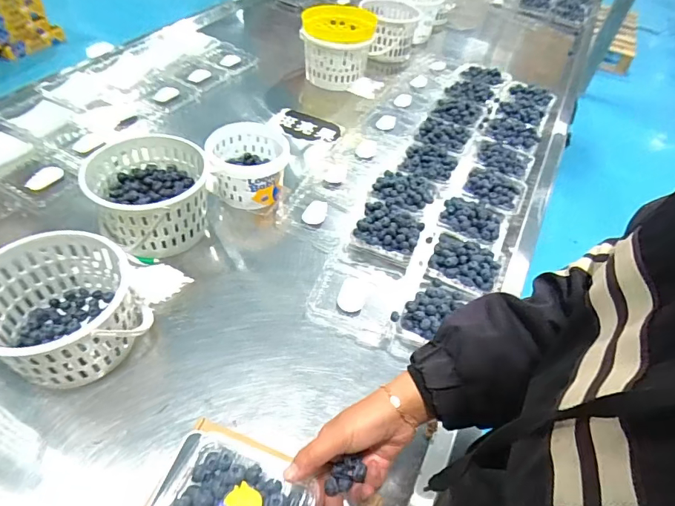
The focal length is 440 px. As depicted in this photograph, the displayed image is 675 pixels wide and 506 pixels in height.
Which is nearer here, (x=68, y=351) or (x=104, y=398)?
(x=68, y=351)

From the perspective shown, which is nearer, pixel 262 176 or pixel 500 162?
pixel 262 176

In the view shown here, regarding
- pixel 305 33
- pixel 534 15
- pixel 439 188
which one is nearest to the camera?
pixel 439 188

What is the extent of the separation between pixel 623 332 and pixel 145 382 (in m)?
0.539

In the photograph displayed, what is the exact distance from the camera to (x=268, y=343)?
60.5 centimetres

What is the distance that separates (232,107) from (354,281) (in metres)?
0.730

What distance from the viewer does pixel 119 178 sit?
2.334 ft

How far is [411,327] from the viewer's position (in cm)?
61.6

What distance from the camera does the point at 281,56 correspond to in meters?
1.171

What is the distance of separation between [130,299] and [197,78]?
29.76 inches

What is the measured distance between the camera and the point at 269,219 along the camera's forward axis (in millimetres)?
788

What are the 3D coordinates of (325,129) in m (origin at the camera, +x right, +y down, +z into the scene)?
(-0.028, -0.283, 1.001)

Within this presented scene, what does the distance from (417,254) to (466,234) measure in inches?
4.50

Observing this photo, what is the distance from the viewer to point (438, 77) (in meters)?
1.260

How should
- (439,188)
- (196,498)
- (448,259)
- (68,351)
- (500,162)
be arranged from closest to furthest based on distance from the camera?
(196,498) → (68,351) → (448,259) → (439,188) → (500,162)

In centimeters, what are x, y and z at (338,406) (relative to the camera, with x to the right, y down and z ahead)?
(0.1, 19.7, 56.2)

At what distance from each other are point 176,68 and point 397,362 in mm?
970

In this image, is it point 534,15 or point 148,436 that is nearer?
point 148,436

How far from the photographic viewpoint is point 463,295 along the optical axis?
2.186ft

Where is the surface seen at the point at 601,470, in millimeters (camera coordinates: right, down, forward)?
(109, 90, 181)

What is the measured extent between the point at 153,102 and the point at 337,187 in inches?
23.21

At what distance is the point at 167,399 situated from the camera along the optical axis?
0.549 metres

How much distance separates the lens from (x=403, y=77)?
4.111ft
